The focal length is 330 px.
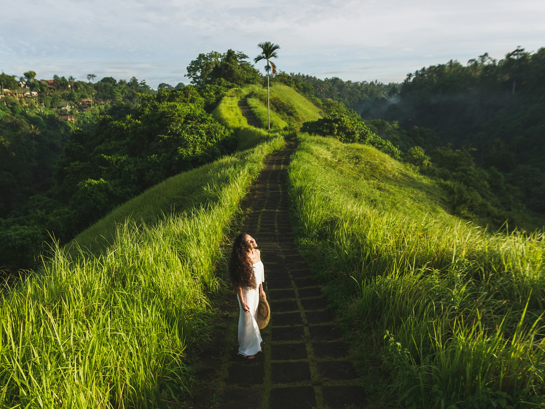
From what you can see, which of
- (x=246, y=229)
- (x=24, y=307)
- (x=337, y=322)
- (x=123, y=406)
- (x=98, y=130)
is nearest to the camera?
(x=123, y=406)

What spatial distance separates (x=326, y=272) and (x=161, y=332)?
2380 mm

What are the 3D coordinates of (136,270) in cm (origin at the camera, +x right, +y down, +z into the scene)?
(-149, 72, 361)

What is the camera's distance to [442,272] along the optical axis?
3801mm

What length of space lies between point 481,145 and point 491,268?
60264 millimetres

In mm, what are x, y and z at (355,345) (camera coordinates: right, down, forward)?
(784, 1341, 3153)

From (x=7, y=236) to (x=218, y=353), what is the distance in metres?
15.4

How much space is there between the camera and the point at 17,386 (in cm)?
200

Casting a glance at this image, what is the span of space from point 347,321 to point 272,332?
81 centimetres

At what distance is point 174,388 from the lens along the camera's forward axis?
2.68m

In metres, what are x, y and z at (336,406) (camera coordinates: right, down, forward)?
(0.49, 1.52, 2.50)

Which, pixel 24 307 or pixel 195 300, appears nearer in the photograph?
pixel 24 307

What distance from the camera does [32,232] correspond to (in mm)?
14507

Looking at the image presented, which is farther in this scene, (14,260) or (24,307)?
(14,260)

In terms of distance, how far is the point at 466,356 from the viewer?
7.31 feet

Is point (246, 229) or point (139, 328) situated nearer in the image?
point (139, 328)

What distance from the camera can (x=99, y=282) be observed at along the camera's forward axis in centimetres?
319

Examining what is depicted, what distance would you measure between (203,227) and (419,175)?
16.8 meters

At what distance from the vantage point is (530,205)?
30.9m

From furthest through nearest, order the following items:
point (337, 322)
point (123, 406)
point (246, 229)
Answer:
1. point (246, 229)
2. point (337, 322)
3. point (123, 406)

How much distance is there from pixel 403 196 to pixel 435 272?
11.0 metres

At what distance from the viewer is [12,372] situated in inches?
75.4

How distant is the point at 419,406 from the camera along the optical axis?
2263mm
